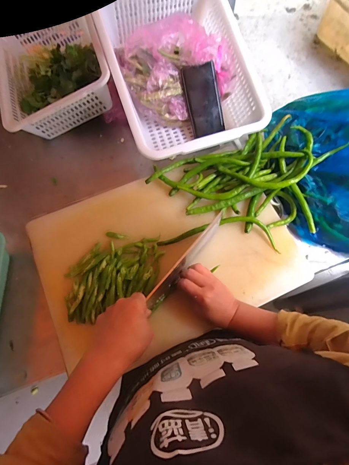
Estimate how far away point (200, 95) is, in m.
0.620
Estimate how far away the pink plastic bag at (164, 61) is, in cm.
61.1
